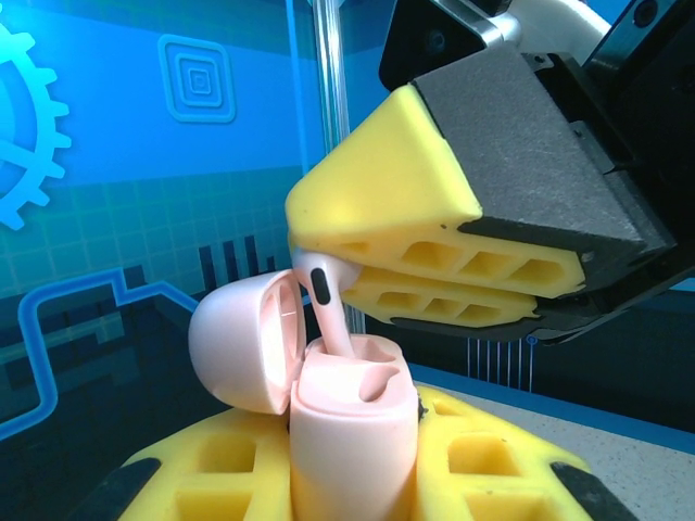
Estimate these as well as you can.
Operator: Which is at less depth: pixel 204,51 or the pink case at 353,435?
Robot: pink case at 353,435
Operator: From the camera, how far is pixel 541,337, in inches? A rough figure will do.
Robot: 5
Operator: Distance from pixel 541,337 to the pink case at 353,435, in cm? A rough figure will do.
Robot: 8
